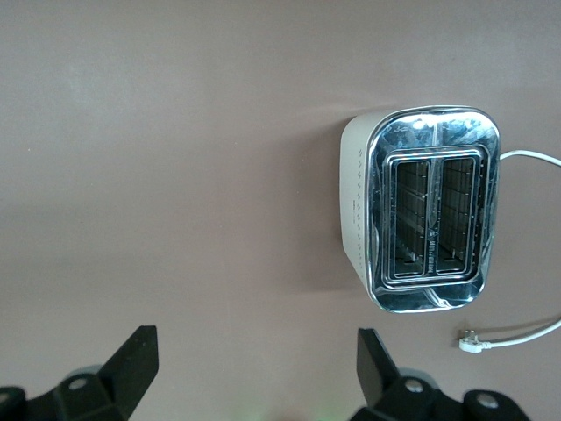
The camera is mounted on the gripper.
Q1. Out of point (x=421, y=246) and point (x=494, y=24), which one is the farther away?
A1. point (x=494, y=24)

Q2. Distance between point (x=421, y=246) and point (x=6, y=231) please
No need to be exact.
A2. 0.64 m

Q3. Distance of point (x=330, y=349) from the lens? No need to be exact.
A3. 0.64 m

